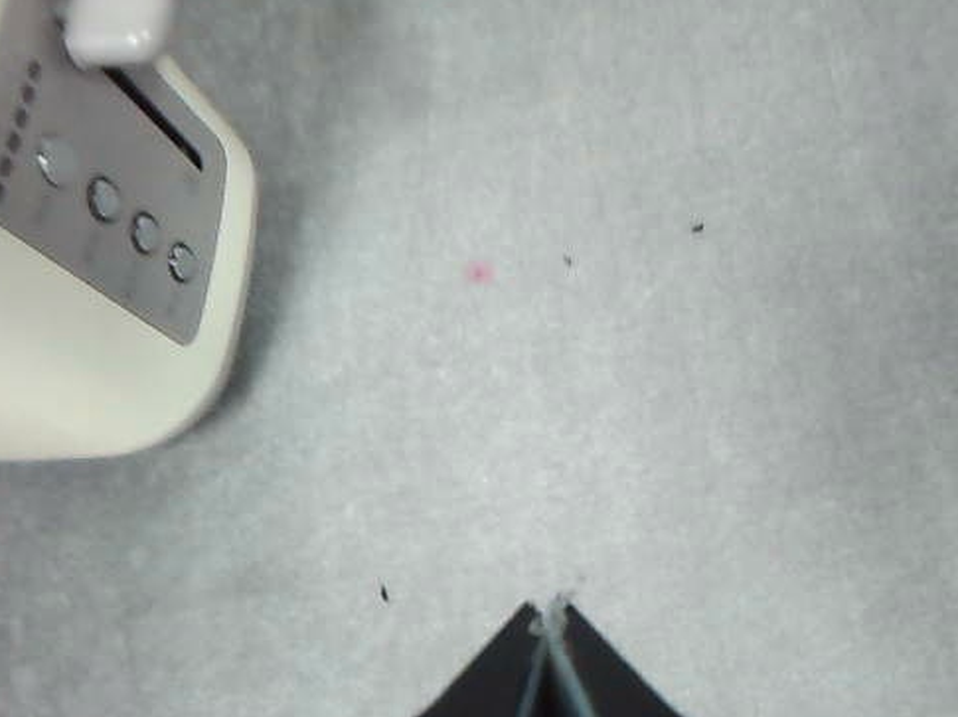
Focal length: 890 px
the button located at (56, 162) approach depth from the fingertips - 0.148 m
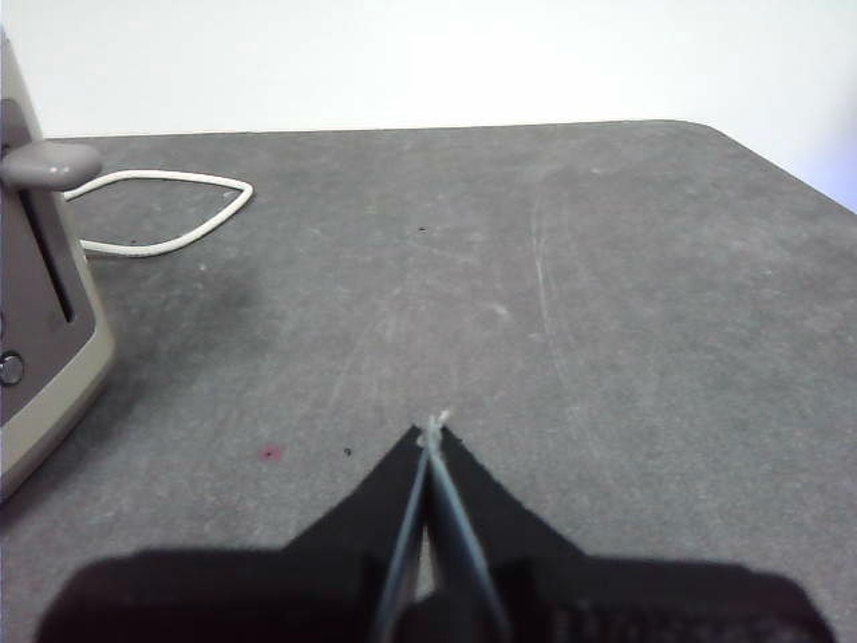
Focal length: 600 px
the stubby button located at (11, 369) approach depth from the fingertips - 0.101 m
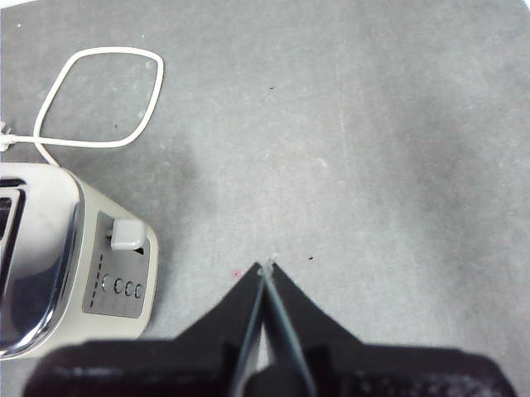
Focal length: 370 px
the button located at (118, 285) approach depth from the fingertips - 0.174 m
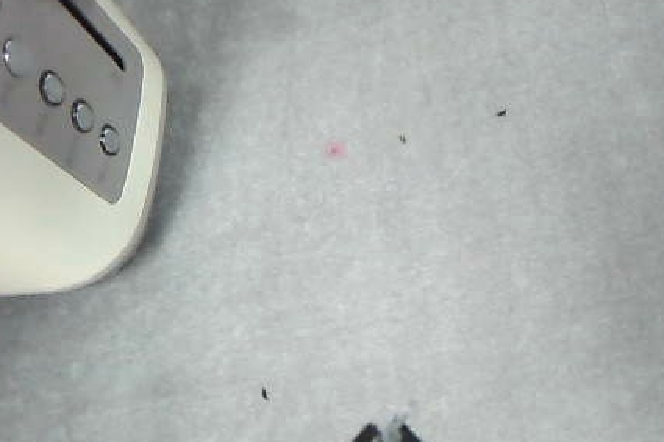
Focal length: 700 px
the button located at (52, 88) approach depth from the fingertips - 0.182 m
